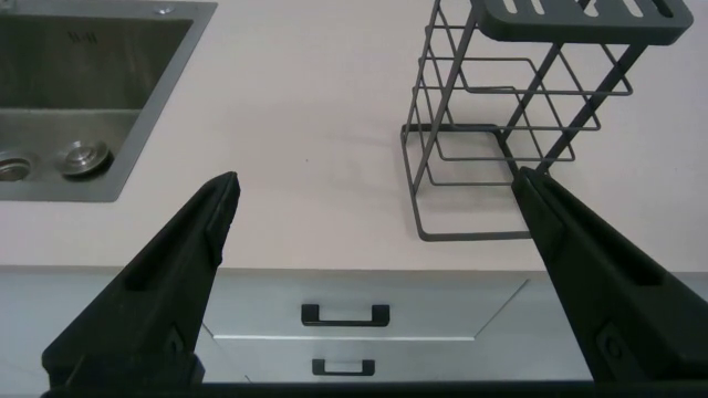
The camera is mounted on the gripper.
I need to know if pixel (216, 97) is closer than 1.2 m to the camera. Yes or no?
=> Yes.
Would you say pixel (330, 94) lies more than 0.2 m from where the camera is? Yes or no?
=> Yes.
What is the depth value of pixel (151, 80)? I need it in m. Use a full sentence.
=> Pixel (151, 80) lies at roughly 0.691 m from the camera.
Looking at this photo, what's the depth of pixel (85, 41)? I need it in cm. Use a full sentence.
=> From the lens, pixel (85, 41) is about 65.2 cm away.
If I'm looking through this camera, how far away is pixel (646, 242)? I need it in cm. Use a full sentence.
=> From the viewpoint of this photo, pixel (646, 242) is 35.9 cm away.
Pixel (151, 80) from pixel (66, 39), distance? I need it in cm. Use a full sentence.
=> The 3D distance between pixel (151, 80) and pixel (66, 39) comes to 15.0 cm.
